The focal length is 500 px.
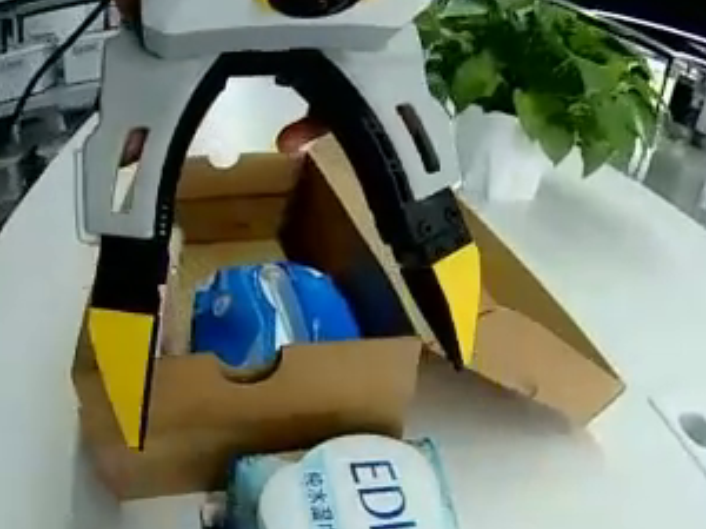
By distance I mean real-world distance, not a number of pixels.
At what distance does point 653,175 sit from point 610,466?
4.995 metres

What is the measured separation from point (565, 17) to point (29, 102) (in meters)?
2.189

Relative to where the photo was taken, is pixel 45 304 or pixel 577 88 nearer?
pixel 45 304

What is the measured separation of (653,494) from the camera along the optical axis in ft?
0.833

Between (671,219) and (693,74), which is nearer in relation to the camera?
(671,219)

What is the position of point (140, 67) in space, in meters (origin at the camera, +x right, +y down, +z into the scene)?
(-0.062, -0.064, 0.133)

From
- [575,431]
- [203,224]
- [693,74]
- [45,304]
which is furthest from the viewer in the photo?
[693,74]

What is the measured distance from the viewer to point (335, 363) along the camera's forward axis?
0.686ft

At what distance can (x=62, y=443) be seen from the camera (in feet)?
0.801

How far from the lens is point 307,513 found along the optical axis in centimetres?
15.7

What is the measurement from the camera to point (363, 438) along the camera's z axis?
19.9 centimetres

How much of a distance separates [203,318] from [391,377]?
0.134 m

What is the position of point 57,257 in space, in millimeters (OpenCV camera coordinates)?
(-294, -25, 440)

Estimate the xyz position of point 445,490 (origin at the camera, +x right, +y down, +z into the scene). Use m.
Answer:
(0.040, 0.095, 0.192)

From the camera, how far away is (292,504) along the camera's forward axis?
160 millimetres

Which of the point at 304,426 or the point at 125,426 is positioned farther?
the point at 304,426

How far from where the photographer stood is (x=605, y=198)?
830mm

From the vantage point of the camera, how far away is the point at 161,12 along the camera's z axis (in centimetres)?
10.8

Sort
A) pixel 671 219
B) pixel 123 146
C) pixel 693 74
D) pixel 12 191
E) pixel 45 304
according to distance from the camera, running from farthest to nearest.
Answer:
1. pixel 693 74
2. pixel 12 191
3. pixel 671 219
4. pixel 45 304
5. pixel 123 146

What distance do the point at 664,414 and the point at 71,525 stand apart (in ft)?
1.366

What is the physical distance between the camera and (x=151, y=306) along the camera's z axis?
0.139 meters

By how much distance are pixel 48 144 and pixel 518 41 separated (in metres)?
2.527

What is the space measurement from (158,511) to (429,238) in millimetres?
187
